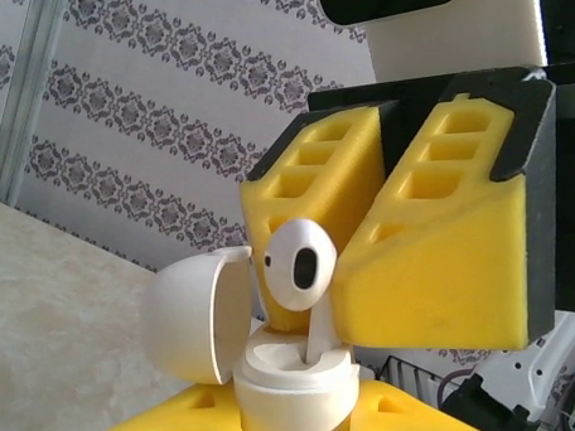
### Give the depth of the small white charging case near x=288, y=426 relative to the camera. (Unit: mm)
73 millimeters.

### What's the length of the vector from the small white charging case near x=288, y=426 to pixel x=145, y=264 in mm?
826 millimeters.

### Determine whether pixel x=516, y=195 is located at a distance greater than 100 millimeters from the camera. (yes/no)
No.

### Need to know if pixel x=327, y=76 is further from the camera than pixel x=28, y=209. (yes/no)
No.

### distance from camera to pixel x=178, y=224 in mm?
839 millimeters.

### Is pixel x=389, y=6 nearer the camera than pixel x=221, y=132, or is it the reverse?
Pixel x=389, y=6.

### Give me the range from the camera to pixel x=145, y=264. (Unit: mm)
860 millimeters.

